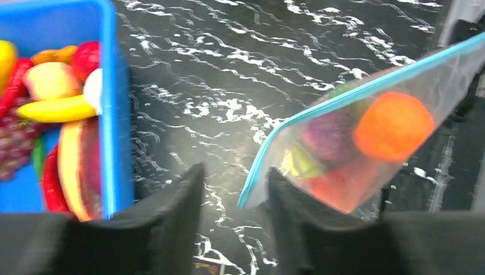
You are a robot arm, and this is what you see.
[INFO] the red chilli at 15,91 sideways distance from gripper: Left 0.351 meters.
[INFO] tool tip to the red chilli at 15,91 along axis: 0.222 meters.
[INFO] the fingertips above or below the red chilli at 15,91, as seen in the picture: Below.
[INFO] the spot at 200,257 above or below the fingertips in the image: Below.
